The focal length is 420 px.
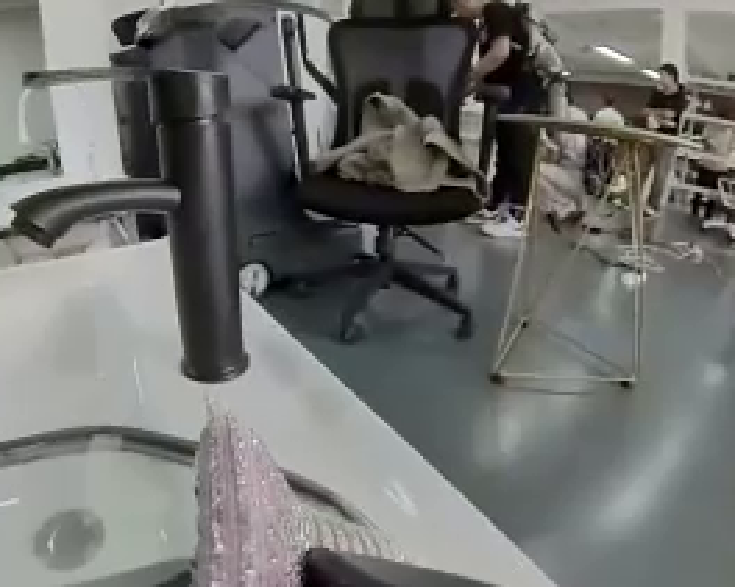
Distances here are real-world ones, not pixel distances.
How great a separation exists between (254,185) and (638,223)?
1.182m

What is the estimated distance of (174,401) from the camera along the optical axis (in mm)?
223

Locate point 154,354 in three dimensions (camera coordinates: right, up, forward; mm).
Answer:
(-150, -43, 270)

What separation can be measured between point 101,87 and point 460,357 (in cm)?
162.2

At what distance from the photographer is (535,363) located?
1246 mm

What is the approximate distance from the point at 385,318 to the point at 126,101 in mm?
1442

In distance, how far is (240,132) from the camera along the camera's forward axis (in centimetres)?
132.8

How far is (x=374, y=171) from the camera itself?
130.6cm

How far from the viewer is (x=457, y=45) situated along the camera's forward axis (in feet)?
4.556

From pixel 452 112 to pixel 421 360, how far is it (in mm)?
843

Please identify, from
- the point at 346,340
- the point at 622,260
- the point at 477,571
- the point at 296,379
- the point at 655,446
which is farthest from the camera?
the point at 622,260

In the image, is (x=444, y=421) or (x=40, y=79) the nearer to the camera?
(x=40, y=79)

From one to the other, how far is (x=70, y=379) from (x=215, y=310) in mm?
126

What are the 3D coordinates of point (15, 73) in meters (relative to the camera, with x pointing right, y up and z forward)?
(-2.868, 2.008, 2.610)

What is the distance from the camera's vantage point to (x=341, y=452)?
191 mm

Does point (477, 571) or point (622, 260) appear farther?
point (622, 260)

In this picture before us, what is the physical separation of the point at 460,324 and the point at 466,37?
3.217 ft

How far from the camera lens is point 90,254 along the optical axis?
474mm

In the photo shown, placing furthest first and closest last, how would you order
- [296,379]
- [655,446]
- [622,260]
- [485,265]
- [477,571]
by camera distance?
[622,260]
[485,265]
[655,446]
[296,379]
[477,571]

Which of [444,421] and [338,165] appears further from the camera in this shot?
[338,165]

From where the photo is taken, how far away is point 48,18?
1137 mm

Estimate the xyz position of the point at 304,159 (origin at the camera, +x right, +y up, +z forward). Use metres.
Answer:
(-0.198, 0.449, 1.373)

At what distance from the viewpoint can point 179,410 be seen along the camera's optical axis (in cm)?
21.7
